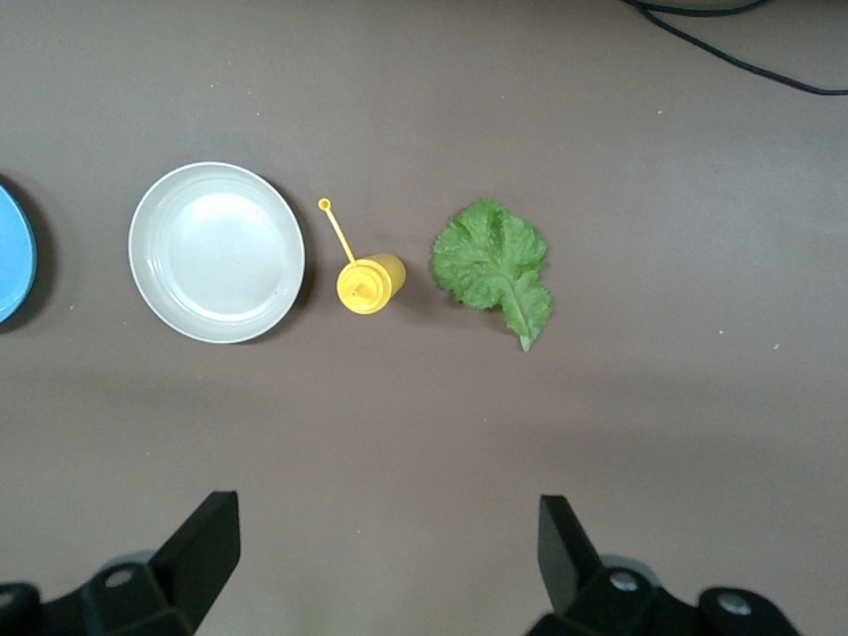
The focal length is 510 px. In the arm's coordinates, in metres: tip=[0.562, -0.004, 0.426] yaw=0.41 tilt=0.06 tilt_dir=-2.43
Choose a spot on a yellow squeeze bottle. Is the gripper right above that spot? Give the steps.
Yellow squeeze bottle: pixel (369, 281)
Where the gripper would land: (435, 322)
Error right in the picture ~ -0.051 m
Error up in the picture ~ 0.056 m
Picture right, in the arm's axes = (cos(yaw), sin(yaw)) = (cos(0.41), sin(0.41)) = (0.917, 0.399)
Picture up, in the arm's axes = (-sin(yaw), cos(yaw)) = (-0.399, 0.917)
Move = error right * picture right + error up * picture up = -0.051 * (0.917, 0.399) + 0.056 * (-0.399, 0.917) = (-0.069, 0.031) m
Goal = tip + move = (0.562, -0.004) + (-0.069, 0.031) = (0.493, 0.027) m
Length of the move = sqrt((-0.069)**2 + 0.031**2) = 0.076 m
Lined up (within 0.02 m)? 0.076 >= 0.02, so no
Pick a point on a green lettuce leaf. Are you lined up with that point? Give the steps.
Green lettuce leaf: pixel (490, 255)
Where the gripper would land: (435, 322)
Error right in the picture ~ 0.061 m
Error up in the picture ~ 0.076 m
Picture right, in the arm's axes = (cos(yaw), sin(yaw)) = (cos(0.41), sin(0.41)) = (0.917, 0.399)
Picture up, in the arm's axes = (-sin(yaw), cos(yaw)) = (-0.399, 0.917)
Move = error right * picture right + error up * picture up = 0.061 * (0.917, 0.399) + 0.076 * (-0.399, 0.917) = (0.026, 0.094) m
Goal = tip + move = (0.562, -0.004) + (0.026, 0.094) = (0.588, 0.090) m
Length of the move = sqrt(0.026**2 + 0.094**2) = 0.098 m
Lined up (within 0.02 m)? 0.098 >= 0.02, so no
